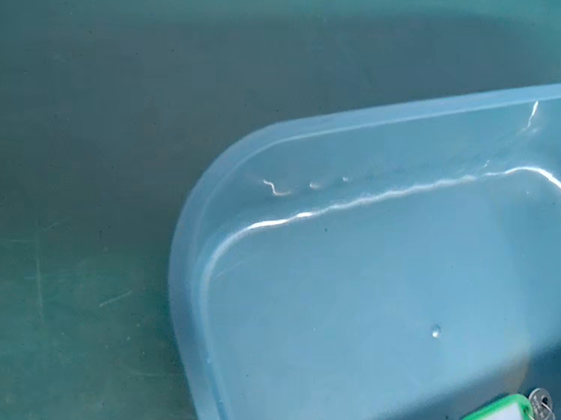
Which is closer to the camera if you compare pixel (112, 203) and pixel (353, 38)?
Pixel (112, 203).
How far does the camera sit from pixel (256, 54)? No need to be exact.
Roughly 24 cm.
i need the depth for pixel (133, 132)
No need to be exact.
Roughly 22 cm.
